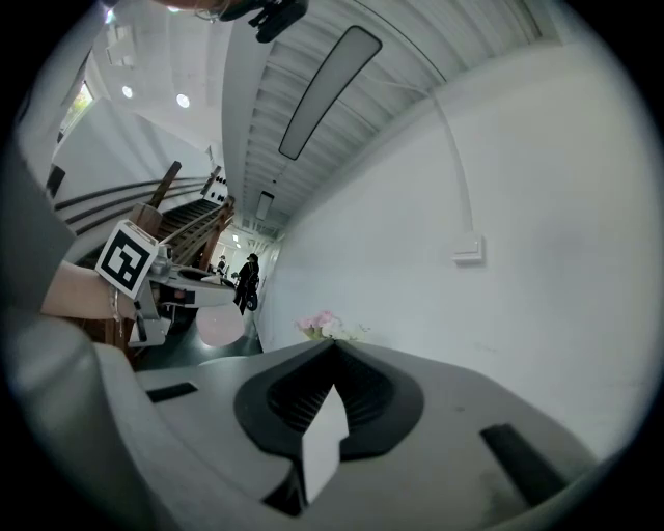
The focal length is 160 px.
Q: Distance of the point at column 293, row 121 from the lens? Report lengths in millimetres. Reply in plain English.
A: The distance from the camera to the point at column 293, row 121 is 929 millimetres.
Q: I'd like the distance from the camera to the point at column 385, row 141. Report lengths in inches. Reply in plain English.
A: The camera sees the point at column 385, row 141 at a depth of 40.1 inches.
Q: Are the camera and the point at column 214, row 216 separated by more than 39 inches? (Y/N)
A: Y
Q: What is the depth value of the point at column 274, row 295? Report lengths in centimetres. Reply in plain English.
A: The point at column 274, row 295 has a depth from the camera of 237.0 centimetres.
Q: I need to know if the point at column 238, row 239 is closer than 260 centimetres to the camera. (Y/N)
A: N
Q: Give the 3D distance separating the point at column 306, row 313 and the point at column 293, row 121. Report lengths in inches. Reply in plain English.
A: Measured point to point, the point at column 306, row 313 and the point at column 293, row 121 are 59.0 inches apart.
